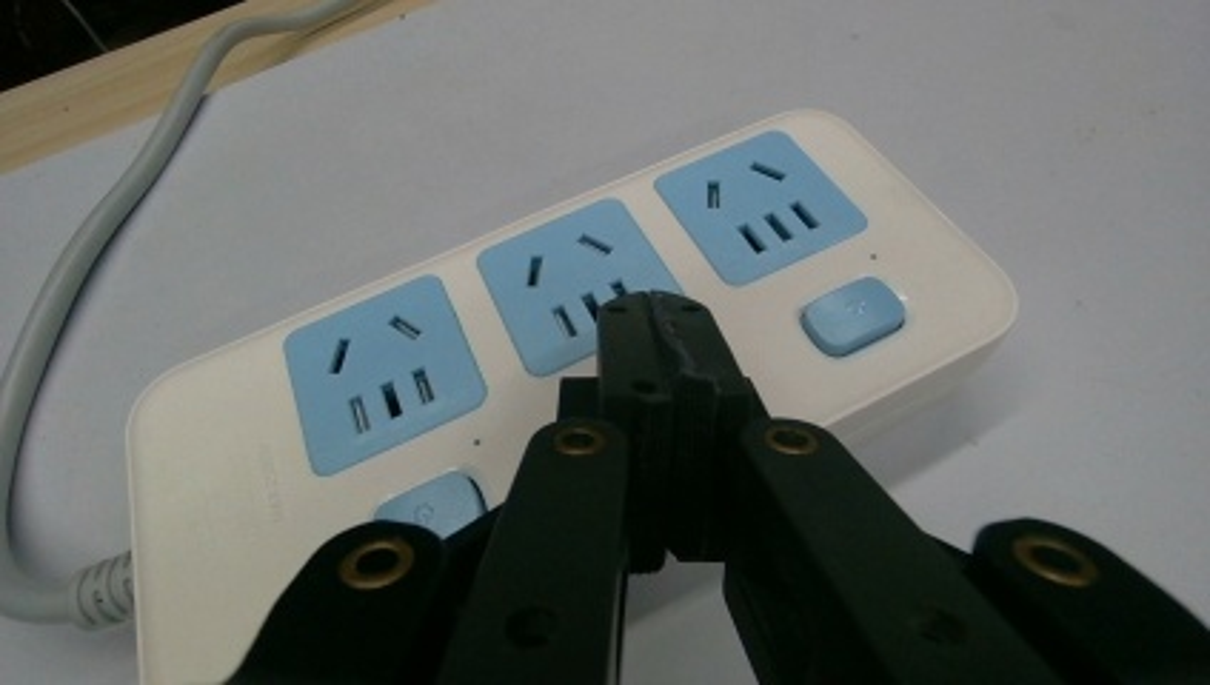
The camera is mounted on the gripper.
How wide is the blue button from the gripper's point of view? I need it in cm. Reply in plain English. From the image, the width of the blue button is estimated at 1.1 centimetres.
Work out how long the blue button is. I need it in cm. Reply in plain English. Judging from the image, the blue button is about 1.8 centimetres long.
